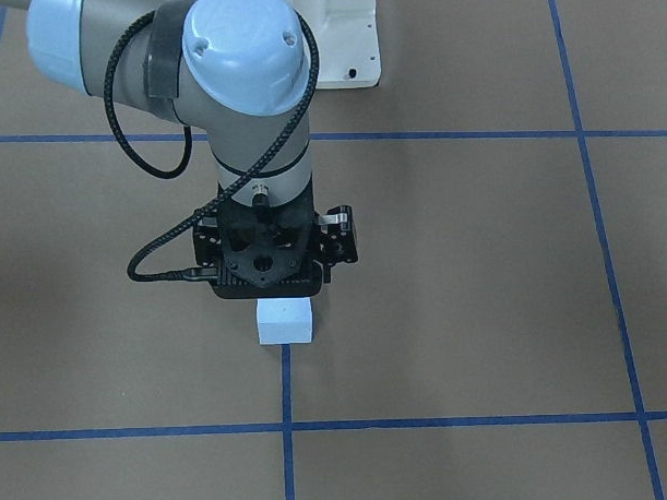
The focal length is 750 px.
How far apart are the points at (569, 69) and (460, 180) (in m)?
0.258
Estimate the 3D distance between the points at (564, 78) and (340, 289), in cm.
47.0
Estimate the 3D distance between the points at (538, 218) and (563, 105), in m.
0.195
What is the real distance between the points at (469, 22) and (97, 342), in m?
0.699
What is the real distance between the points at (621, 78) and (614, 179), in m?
0.176
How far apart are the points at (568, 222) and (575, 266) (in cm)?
6.8
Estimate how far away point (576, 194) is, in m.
0.982
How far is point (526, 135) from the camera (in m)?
1.016
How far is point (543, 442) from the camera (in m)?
0.843
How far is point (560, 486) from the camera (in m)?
0.821
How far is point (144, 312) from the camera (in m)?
0.883
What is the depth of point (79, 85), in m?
0.519
